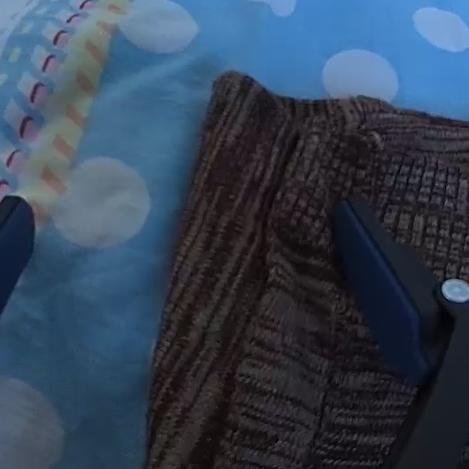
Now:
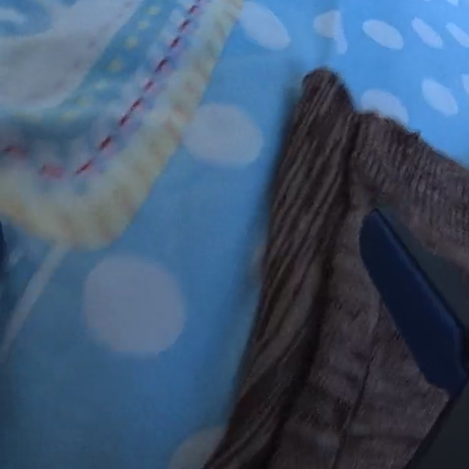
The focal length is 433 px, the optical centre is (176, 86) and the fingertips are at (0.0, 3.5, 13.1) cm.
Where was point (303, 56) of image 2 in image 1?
[218, 47]
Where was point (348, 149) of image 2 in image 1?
[274, 188]
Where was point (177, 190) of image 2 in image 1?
[50, 288]
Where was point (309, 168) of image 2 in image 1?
[210, 234]
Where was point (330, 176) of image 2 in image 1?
[242, 239]
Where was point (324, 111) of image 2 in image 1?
[234, 137]
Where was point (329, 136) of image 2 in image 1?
[242, 174]
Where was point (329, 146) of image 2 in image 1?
[242, 192]
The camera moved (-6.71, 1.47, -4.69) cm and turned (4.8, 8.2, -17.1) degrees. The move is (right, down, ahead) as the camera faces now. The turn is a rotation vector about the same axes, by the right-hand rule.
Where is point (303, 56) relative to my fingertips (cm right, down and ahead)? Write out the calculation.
In image 1: (218, 47)
Lens distortion: small
With the camera's turn undone = (218, 47) rotated by (-4.8, -8.2, 17.1) degrees = (161, 88)
Shift in x = 161 - 303 = -142 px
Pixels from centre = 161 - 176 = -15 px
Depth = (focal length · move right - pixels from centre · move ahead) / shift = (433 · (-6.71) - (-15) · (-4.69)) / (-142) = (-2905.43 - 70.35) / (-142) = -2975.78 / (-142) = 21.0 cm
Right of the camera = (x - centre x) · depth / focal length = (303 - 176) · 21.0 / 433 = 6.2 cm
Down from the camera = (y - centre y) · depth / focal length = (56 - 86) · 21.0 / 433 = -1.5 cm
Offset = (right, down, depth) - fingertips = (6.2, -1.5, 21.0) - (0.0, 3.5, 13.1) = (6.2, -5.0, 7.9) cm
Between the fingers? no
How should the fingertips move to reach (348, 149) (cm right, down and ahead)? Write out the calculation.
In image 1: (274, 188)
Lens distortion: noticeable, but triangulation still works here
With the camera's turn undone = (274, 188) rotated by (-4.8, -8.2, 17.1) degrees = (173, 240)
Shift in x = 173 - 348 = -175 px
Pixels from centre = 173 - 176 = -3 px
Depth = (focal length · move right - pixels from centre · move ahead) / shift = (433 · (-6.71) - (-3) · (-4.69)) / (-175) = (-2905.43 - 14.07) / (-175) = -2919.5 / (-175) = 16.7 cm
Right of the camera ≈ 7.1 cm
Down from the camera ≈ 2.6 cm
Offset = (right, down, depth) - fingertips = (7.1, 2.6, 16.7) - (0.0, 3.5, 13.1) = (7.1, -0.9, 3.6) cm
Between the fingers? no
